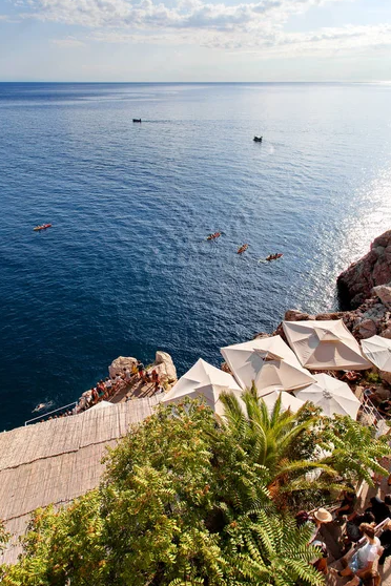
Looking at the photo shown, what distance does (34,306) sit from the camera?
123ft

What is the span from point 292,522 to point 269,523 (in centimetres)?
80

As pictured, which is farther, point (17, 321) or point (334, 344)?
point (17, 321)

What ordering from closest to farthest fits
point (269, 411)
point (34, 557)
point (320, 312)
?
point (34, 557)
point (269, 411)
point (320, 312)

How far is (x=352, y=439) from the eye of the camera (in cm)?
1057

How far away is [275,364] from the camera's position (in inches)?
759

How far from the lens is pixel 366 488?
38.8 ft

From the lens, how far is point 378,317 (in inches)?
1110

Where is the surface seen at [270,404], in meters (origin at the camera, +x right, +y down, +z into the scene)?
(3.32, 4.96, 15.75)

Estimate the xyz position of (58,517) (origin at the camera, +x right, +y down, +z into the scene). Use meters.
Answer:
(-2.97, 4.86, 7.60)

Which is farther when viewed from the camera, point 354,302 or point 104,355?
point 354,302

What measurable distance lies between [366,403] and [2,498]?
56.8 ft

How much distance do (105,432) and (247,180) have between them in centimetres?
7046

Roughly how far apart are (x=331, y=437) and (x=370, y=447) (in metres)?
1.05

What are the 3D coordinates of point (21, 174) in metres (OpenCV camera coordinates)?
(-37.57, -25.51, 77.16)

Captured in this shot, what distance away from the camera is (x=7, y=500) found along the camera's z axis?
13010mm

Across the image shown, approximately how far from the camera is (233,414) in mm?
11895

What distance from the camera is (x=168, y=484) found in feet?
24.8

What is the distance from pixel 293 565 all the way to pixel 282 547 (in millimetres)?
481

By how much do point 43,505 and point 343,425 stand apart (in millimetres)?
10882

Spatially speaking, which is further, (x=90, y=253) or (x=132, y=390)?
(x=90, y=253)

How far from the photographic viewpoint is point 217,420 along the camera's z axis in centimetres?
1169

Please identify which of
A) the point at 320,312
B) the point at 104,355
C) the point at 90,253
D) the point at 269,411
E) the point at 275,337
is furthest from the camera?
the point at 90,253
